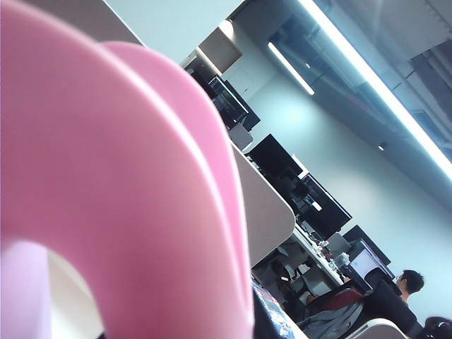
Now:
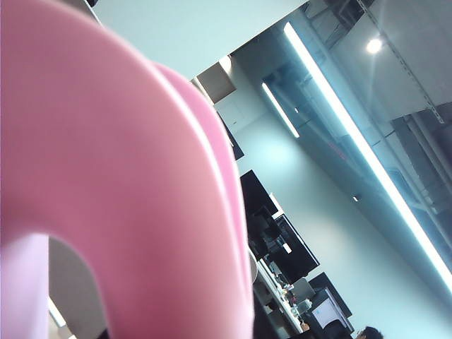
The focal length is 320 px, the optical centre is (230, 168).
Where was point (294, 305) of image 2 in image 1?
[331, 260]
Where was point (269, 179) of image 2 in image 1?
[289, 140]
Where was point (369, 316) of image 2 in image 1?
[409, 262]
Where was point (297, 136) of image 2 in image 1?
[312, 93]
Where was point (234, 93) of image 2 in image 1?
[241, 59]
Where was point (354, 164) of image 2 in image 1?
[375, 113]
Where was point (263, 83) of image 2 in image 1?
[269, 43]
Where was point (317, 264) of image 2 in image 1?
[349, 218]
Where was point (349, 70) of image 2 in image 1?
[359, 12]
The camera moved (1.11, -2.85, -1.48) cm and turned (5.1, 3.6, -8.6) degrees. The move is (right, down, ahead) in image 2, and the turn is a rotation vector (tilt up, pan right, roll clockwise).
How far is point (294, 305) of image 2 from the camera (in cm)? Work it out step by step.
Same point in image 1: (331, 260)
Lens distortion: small
With the camera's turn undone = (331, 260) rotated by (-5.1, -3.6, 8.6) degrees = (295, 303)
Parallax in y = 303 - 305 = -2 px, too small to triangulate
Depth by eye ≈ 352.8 cm
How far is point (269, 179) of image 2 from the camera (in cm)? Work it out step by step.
Same point in image 1: (289, 140)
Lens distortion: small
With the camera's turn undone = (289, 140) rotated by (-5.1, -3.6, 8.6) degrees = (270, 176)
Parallax in y = 176 - 179 = -3 px, too small to triangulate
Depth by eye ≈ 544.5 cm
